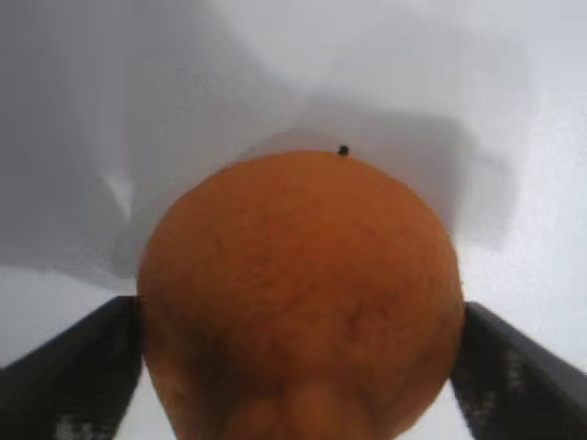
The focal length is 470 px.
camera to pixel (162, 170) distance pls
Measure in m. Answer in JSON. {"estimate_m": 0.135}
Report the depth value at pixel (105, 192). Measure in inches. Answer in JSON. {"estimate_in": 5.5}
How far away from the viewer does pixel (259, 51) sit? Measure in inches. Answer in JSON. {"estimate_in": 4.8}
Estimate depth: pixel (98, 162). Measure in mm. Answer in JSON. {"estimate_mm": 137}
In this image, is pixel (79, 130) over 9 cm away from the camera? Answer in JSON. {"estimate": true}
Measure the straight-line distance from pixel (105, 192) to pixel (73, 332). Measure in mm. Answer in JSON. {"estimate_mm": 54}
